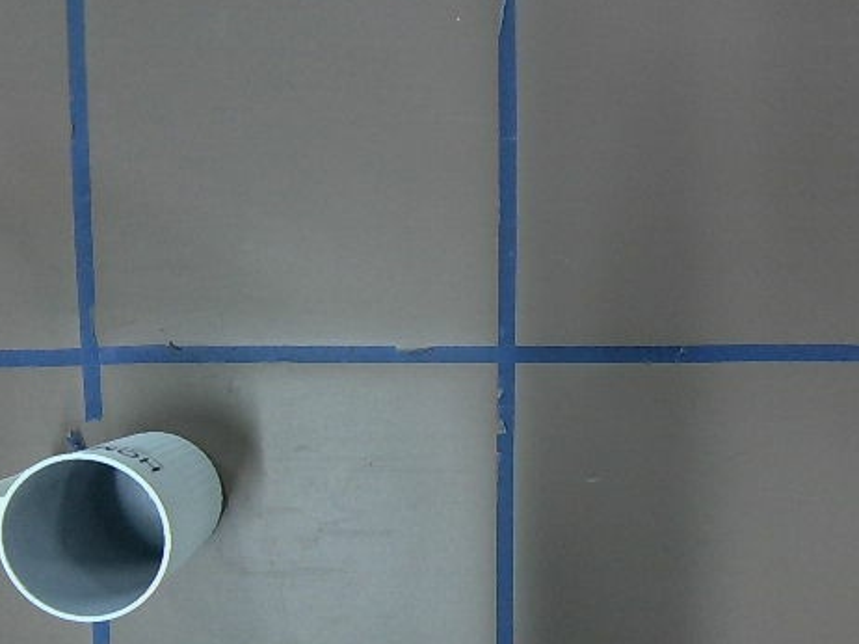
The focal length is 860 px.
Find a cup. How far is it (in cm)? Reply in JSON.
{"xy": [93, 523], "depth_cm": 49.8}
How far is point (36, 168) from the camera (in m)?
0.490
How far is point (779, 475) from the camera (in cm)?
50.6
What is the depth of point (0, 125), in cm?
48.8
